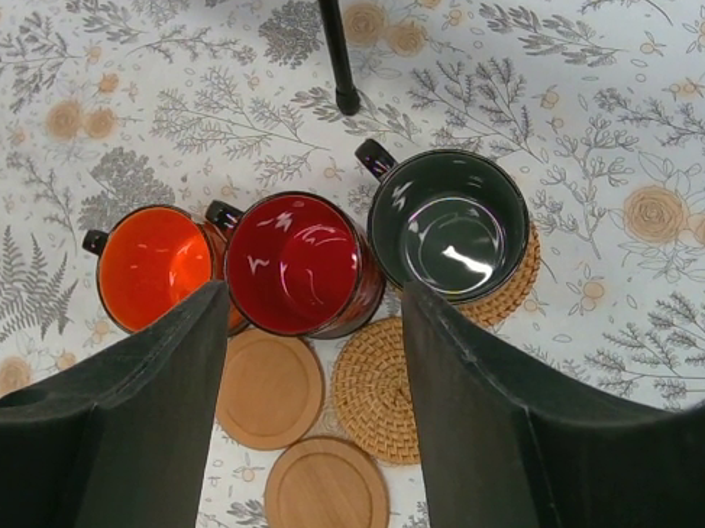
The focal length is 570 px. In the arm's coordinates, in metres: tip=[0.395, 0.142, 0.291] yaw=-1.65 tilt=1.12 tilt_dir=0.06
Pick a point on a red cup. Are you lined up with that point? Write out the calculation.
Red cup: at (301, 274)
Where the gripper would land, going straight down: (421, 332)
Gap right in the image ≈ -0.086 m
Gap up in the image ≈ 0.042 m
Image right, in the arm's axes = (cos(yaw), sin(yaw)) = (cos(-1.65), sin(-1.65)) = (-0.079, -0.997)
Image up, in the arm's axes = (-sin(yaw), cos(yaw)) = (0.997, -0.079)
Move = gap right × image right + gap up × image up = -0.086 × (-0.079, -0.997) + 0.042 × (0.997, -0.079) = (0.049, 0.082) m
Goal = tip + move = (0.395, 0.142) + (0.049, 0.082) = (0.444, 0.224) m
Distance to move = √(0.049² + 0.082²) = 0.096 m
Lined up (within 0.02 m)? 0.096 ≥ 0.02, so no
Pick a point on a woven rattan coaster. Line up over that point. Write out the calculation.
Woven rattan coaster: at (369, 372)
Where the gripper would land, going straight down: (421, 332)
Gap right in the image ≈ -0.037 m
Gap up in the image ≈ -0.028 m
Image right, in the arm's axes = (cos(yaw), sin(yaw)) = (cos(-1.65), sin(-1.65)) = (-0.079, -0.997)
Image up, in the arm's axes = (-sin(yaw), cos(yaw)) = (0.997, -0.079)
Move = gap right × image right + gap up × image up = -0.037 × (-0.079, -0.997) + (-0.028) × (0.997, -0.079) = (-0.025, 0.039) m
Goal = tip + move = (0.395, 0.142) + (-0.025, 0.039) = (0.370, 0.181) m
Distance to move = √((-0.025)² + 0.039²) = 0.046 m
Lined up already (within 0.02 m)? 0.046 ≥ 0.02, so no
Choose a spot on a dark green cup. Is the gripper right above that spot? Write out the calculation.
Dark green cup: at (446, 216)
Where the gripper would land, going straight down: (421, 332)
Gap right in the image ≈ 0.022 m
Gap up in the image ≈ 0.081 m
Image right, in the arm's axes = (cos(yaw), sin(yaw)) = (cos(-1.65), sin(-1.65)) = (-0.079, -0.997)
Image up, in the arm's axes = (-sin(yaw), cos(yaw)) = (0.997, -0.079)
Move = gap right × image right + gap up × image up = 0.022 × (-0.079, -0.997) + 0.081 × (0.997, -0.079) = (0.079, -0.028) m
Goal = tip + move = (0.395, 0.142) + (0.079, -0.028) = (0.474, 0.114) m
Distance to move = √(0.079² + (-0.028)²) = 0.084 m
Lined up (within 0.02 m)? 0.084 ≥ 0.02, so no
